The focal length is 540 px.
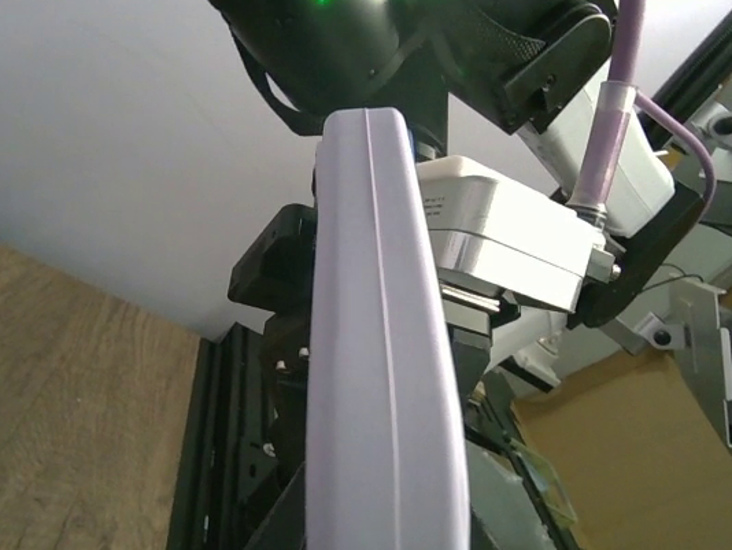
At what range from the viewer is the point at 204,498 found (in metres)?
0.480

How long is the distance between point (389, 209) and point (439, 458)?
37 mm

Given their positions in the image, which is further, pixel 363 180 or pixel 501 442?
pixel 501 442

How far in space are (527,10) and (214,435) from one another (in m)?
0.486

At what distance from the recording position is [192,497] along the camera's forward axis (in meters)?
0.471

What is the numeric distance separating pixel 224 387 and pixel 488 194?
1.771 ft

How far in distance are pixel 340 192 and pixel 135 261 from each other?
25.58 inches

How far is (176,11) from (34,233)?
0.304 m

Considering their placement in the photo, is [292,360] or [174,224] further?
[174,224]

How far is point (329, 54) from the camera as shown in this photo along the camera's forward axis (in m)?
0.189

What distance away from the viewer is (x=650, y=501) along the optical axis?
2.722m

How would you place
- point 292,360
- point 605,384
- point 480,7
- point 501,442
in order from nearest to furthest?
point 292,360
point 480,7
point 501,442
point 605,384

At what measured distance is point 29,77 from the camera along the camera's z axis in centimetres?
56.1

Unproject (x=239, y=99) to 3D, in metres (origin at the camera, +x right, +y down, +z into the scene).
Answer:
(-0.142, -0.197, 0.608)

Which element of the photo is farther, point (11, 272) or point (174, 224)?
point (174, 224)

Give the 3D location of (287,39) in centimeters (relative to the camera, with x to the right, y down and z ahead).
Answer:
(-2.7, -8.0, 18.4)

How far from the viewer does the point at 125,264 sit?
668mm

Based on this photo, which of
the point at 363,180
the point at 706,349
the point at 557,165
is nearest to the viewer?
the point at 363,180

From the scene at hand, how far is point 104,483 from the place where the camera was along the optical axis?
1.399ft

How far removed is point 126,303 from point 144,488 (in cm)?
25.5

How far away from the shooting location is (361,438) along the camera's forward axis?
2.37 inches

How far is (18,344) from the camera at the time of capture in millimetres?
484

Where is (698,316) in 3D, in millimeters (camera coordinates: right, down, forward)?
(410, 51, 654)
